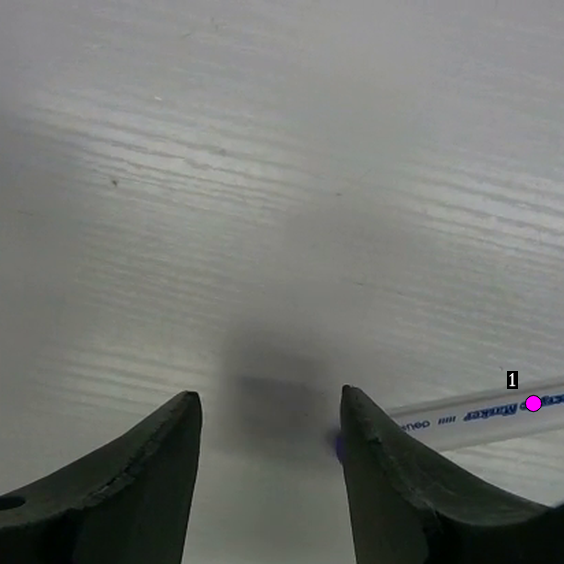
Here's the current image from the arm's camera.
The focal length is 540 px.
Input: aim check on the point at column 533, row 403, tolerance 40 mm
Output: No.
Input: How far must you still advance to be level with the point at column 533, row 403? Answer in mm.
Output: 10 mm.
